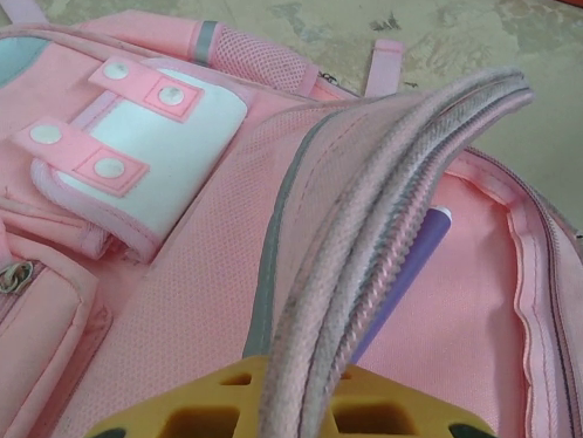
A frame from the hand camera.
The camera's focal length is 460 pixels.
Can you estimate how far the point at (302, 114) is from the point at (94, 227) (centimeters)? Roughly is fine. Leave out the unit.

12

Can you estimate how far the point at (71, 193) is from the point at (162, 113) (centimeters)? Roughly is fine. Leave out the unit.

6

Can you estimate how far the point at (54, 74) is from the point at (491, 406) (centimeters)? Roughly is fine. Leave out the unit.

26

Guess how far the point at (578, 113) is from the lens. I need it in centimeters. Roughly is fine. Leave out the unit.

41

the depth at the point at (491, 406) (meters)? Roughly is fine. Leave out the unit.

0.17

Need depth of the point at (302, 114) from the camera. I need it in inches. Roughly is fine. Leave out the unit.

9

